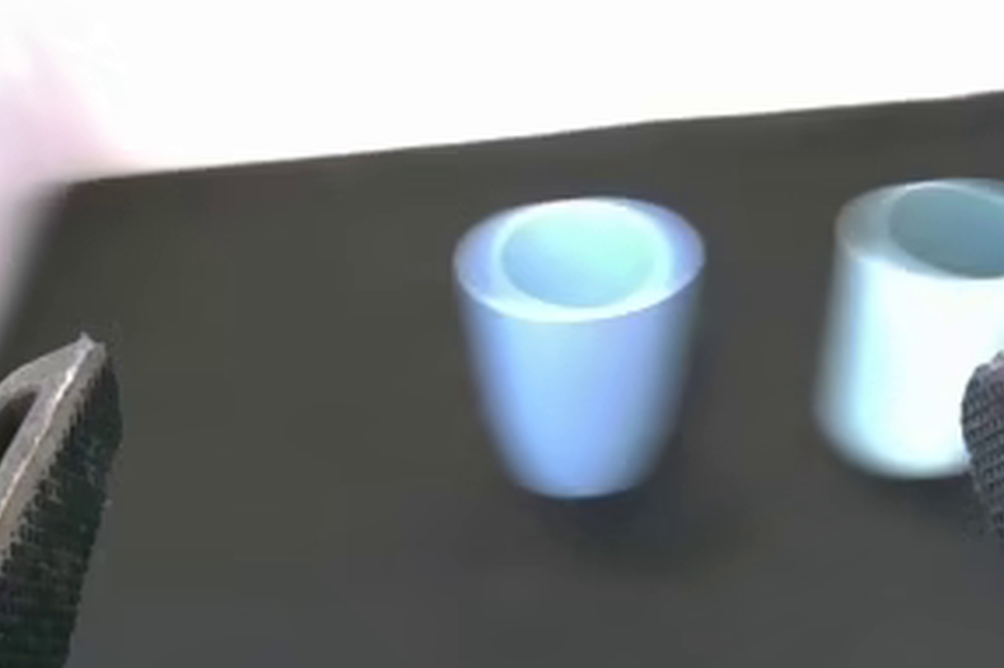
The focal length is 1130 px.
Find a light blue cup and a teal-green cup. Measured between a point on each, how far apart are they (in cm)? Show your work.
Light blue cup: at (582, 340), depth ≈ 40.0 cm
Teal-green cup: at (949, 323), depth ≈ 39.6 cm
Gap across the image ≈ 12.9 cm
Depth gap = 40.0 - 39.6 = 0.4 cm
Distance = sqrt(gap across the image^2 + depth gap^2) = sqrt(12.9^2 + 0.4^2) = 12.9 cm
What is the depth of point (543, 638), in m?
0.419
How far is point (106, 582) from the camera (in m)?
0.469
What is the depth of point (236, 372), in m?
0.567
